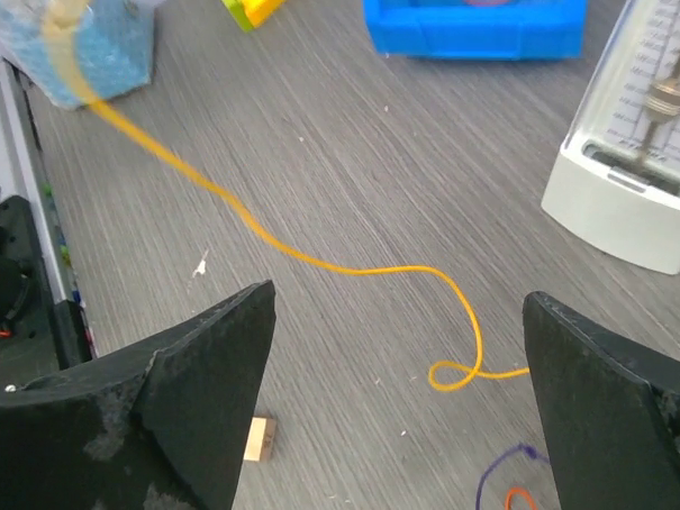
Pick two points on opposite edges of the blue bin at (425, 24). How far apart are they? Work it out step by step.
Actual size ≈ 14.9 cm
Edges: (364, 15), (585, 15)
Size in the image = 585 - 364 = 221 px
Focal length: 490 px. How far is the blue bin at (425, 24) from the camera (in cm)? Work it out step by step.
Depth = focal length × actual size / size in the image = 490 × 14.9 / 221 = 33.0 cm
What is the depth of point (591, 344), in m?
0.096
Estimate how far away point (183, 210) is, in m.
0.395
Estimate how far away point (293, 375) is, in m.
0.319
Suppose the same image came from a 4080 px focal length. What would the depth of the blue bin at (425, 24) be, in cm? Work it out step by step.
Depth = focal length × actual size / size in the image = 4080 × 14.9 / 221 = 275.1 cm
